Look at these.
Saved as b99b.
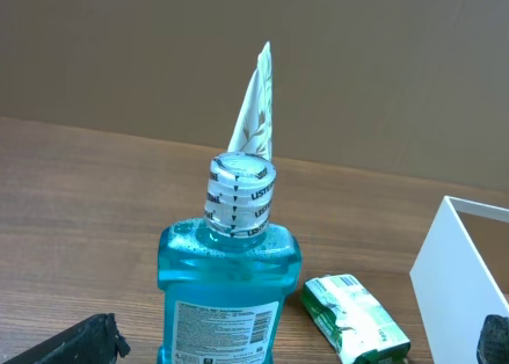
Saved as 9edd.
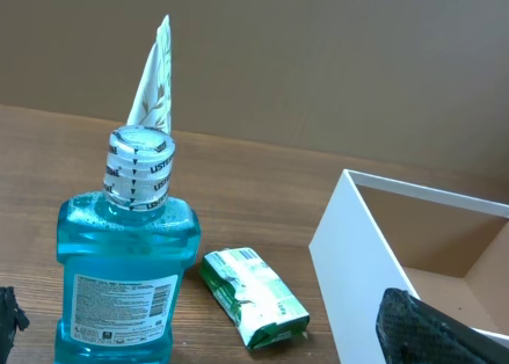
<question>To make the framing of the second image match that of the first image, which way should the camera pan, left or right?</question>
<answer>Left</answer>
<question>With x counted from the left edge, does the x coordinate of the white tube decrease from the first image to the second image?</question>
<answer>Yes</answer>
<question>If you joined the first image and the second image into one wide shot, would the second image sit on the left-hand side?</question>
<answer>No</answer>
